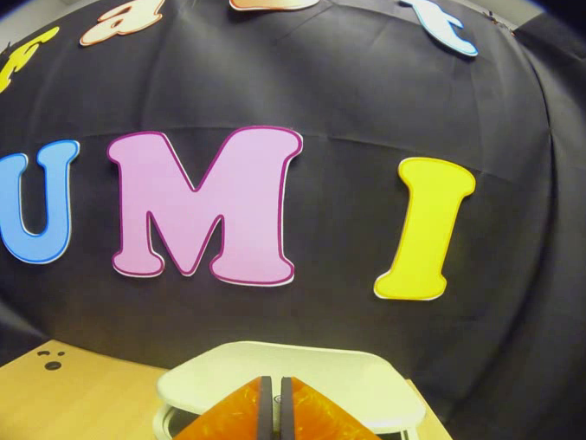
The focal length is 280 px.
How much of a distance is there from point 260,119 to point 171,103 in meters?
0.166

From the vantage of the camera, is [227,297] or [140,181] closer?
[140,181]

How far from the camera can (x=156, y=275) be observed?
1.545 feet

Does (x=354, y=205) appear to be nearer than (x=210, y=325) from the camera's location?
Yes

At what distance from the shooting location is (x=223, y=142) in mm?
433

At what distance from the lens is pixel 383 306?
1.603ft

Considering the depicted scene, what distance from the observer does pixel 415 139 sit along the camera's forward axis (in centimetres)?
43.5

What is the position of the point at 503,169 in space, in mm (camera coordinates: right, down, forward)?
(428, -139, 440)

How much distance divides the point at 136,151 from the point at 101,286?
1.069ft

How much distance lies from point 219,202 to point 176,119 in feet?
0.614

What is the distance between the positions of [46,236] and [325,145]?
596mm

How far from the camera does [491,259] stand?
0.472m

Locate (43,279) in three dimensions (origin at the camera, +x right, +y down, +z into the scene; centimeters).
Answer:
(-59.7, 12.9, 44.9)

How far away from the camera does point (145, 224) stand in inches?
17.64

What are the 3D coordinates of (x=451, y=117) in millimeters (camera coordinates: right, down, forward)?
(297, -233, 432)

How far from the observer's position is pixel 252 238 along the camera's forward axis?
18.02 inches

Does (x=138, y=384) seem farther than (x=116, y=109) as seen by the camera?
Yes

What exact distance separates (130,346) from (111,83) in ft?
2.215

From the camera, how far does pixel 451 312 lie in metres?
0.493

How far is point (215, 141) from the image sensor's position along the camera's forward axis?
1.421 ft

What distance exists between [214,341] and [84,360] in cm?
44.7
